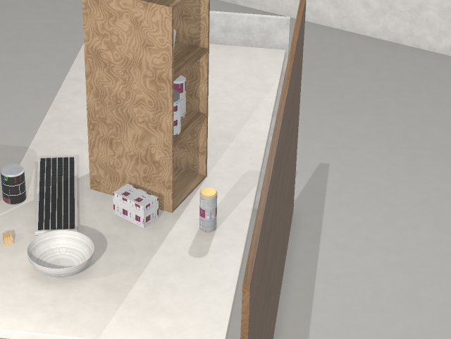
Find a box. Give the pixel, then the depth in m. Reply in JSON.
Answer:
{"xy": [135, 205], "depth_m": 3.782}

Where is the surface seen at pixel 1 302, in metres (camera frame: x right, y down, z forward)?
(-0.629, 0.373, 3.476)

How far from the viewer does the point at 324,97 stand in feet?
20.145

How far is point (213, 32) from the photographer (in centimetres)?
486.9

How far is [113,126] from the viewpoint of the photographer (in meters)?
3.814

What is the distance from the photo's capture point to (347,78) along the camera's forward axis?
6318 millimetres

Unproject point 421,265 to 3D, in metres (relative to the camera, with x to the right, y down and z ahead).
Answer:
(0.788, 0.383, 4.965)

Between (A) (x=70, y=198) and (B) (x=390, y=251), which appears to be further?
(B) (x=390, y=251)

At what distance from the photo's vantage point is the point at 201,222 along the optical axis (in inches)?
148.71

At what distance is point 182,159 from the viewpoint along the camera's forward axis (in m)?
4.061

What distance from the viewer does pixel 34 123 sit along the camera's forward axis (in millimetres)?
5863

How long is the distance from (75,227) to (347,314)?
1.347 m

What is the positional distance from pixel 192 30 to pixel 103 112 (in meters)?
0.373

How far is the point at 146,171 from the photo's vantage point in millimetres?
3843

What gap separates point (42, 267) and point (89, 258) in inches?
5.45

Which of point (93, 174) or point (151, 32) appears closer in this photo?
point (151, 32)

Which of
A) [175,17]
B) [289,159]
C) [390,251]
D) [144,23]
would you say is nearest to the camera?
[144,23]

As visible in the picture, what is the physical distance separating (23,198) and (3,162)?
1704mm
